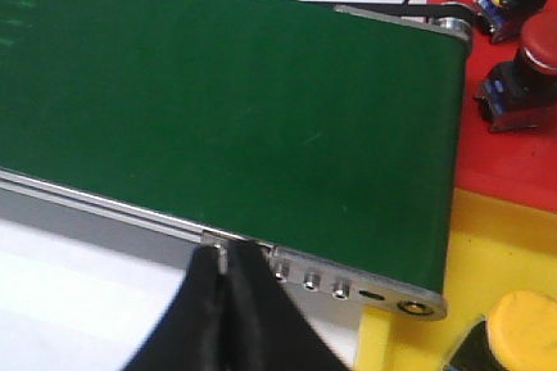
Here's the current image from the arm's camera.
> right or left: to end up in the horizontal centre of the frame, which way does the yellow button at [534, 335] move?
left
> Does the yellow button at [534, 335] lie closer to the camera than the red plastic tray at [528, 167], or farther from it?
closer
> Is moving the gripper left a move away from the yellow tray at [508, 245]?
Yes
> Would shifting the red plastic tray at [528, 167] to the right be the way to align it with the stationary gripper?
No
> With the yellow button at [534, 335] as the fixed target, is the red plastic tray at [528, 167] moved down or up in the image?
down
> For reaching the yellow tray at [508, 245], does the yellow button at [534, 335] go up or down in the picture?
up
